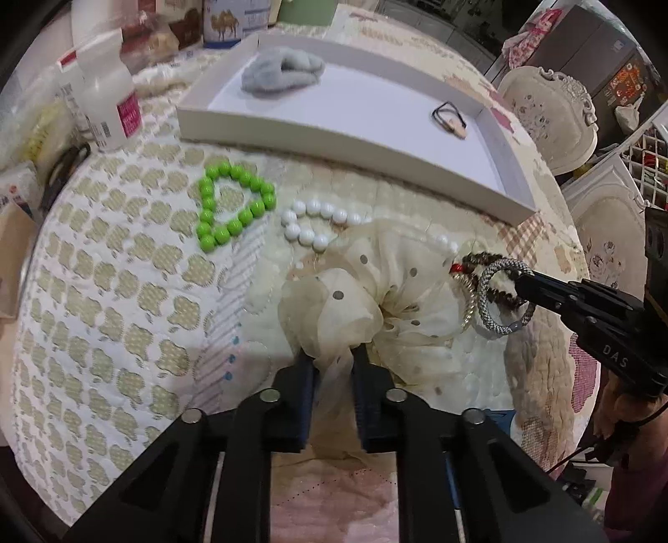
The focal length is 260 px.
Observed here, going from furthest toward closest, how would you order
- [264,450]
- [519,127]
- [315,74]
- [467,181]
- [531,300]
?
[519,127]
[315,74]
[467,181]
[531,300]
[264,450]

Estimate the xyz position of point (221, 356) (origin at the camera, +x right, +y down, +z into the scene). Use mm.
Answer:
(-60, 40, 123)

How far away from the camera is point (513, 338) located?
177mm

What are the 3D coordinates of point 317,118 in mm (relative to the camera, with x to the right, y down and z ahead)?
(-15, -144, 195)

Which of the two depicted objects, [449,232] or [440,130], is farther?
[440,130]

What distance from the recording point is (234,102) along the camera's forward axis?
182 millimetres

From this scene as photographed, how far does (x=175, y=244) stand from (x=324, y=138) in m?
0.120

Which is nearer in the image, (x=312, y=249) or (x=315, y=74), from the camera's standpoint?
(x=312, y=249)

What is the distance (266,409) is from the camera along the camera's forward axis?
69 millimetres

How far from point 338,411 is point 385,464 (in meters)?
0.065

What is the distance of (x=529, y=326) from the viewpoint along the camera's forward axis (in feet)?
0.615

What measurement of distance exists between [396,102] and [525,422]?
1.176 ft

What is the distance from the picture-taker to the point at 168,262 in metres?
0.130

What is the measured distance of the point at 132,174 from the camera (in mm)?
138

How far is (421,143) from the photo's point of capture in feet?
0.723

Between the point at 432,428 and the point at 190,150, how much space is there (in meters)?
0.221

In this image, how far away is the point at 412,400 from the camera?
73mm

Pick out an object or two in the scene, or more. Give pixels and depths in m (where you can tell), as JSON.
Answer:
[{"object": "cream dotted scrunchie", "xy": [376, 293], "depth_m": 0.113}, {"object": "green bead bracelet", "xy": [230, 205]}, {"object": "white bottle", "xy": [111, 105]}, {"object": "white bead strand", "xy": [309, 222]}]
